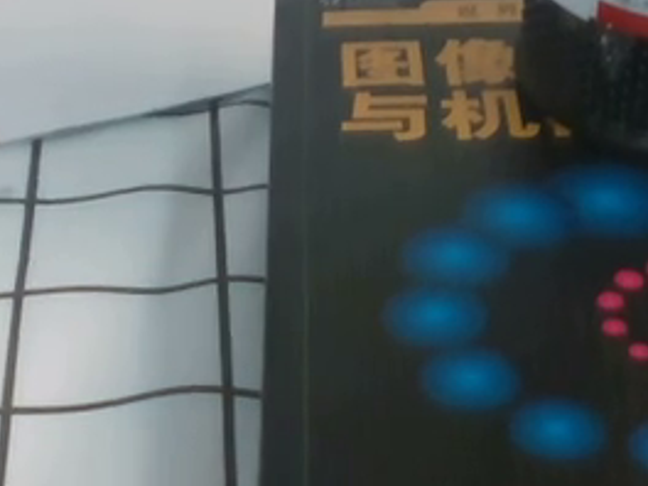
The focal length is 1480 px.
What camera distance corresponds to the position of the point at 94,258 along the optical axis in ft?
1.135

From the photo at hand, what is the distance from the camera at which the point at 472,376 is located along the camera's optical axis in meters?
0.268

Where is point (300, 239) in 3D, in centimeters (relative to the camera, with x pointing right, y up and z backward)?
(-0.5, 0.1, -30.4)

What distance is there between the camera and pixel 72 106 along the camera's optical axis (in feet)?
1.302

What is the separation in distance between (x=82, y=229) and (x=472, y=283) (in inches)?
4.29

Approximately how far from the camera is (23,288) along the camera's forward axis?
337mm

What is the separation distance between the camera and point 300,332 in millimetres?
280

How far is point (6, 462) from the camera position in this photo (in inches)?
11.45

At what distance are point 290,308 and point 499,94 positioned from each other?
88mm

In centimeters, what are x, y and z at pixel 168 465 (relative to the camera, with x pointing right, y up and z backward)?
(-3.1, -4.4, -29.1)

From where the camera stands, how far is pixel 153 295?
335 mm

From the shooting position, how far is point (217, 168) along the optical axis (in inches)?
14.81

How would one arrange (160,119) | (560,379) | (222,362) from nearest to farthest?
(560,379), (222,362), (160,119)

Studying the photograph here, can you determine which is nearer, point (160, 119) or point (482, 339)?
point (482, 339)

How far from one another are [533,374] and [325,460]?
4.3 centimetres

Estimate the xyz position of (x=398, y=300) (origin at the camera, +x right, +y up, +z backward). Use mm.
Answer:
(14, -11, -286)

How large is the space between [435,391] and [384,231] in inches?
1.92

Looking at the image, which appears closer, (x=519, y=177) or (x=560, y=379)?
(x=560, y=379)

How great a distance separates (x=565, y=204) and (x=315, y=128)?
6.0 cm

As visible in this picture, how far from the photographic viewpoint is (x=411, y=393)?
26.4 cm

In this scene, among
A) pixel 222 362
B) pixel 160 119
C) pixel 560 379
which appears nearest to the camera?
pixel 560 379

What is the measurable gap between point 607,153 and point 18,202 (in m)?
0.141

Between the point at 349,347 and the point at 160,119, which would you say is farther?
the point at 160,119
